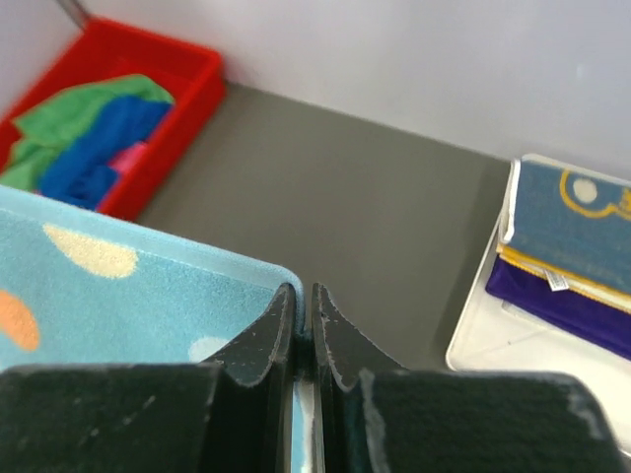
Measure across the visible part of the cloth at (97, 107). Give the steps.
True size ≈ 27.2 cm
Opposite edges: (8, 164), (147, 76)
Size in the image = √((147 - 8)² + (164 - 76)²) = 165 px
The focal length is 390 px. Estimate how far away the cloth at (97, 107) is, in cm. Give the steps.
Distance = focal length · true size / size in the image = 390 · 27.2 / 165 = 64.3 cm
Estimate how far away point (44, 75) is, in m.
0.65
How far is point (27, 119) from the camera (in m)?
0.64
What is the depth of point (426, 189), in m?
0.54
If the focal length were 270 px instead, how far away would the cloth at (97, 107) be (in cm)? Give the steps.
Distance = focal length · true size / size in the image = 270 · 27.2 / 165 = 44.5 cm
